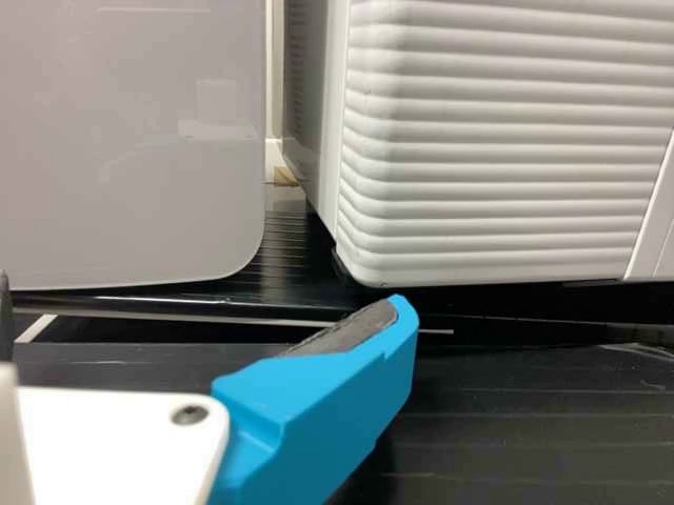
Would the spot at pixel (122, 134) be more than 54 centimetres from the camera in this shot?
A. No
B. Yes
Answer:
A. No
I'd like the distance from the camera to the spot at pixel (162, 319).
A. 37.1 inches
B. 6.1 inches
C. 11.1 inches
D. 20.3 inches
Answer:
C. 11.1 inches
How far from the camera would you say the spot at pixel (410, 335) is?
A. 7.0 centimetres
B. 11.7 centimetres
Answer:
B. 11.7 centimetres
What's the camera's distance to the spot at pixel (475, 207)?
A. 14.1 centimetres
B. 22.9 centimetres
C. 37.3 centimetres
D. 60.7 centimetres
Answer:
B. 22.9 centimetres
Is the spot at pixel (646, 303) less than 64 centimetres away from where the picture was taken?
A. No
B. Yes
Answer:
B. Yes
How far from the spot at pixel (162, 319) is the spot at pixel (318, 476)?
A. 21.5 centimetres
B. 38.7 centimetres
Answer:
A. 21.5 centimetres
